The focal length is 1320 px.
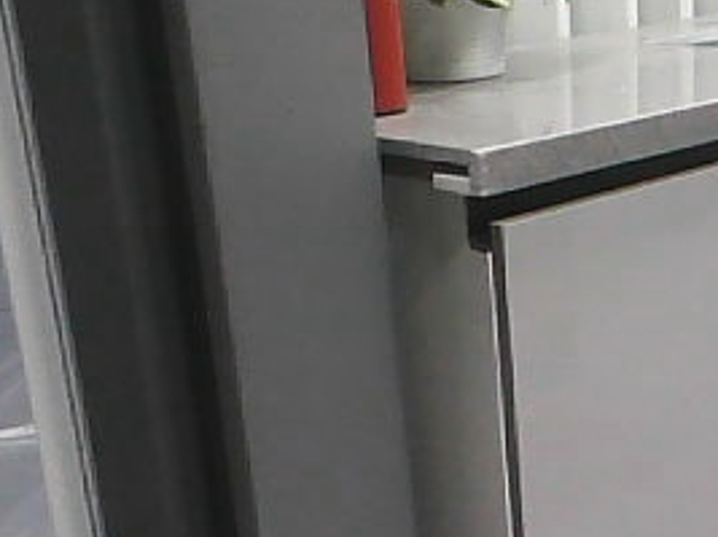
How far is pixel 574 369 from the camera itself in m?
1.355

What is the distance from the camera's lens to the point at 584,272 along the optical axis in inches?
53.20

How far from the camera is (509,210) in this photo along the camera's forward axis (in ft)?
4.178

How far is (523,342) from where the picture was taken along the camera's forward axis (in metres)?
1.306

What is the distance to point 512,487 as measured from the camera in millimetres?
1301

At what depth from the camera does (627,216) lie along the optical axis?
137.8 centimetres

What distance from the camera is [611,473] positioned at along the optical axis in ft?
4.598
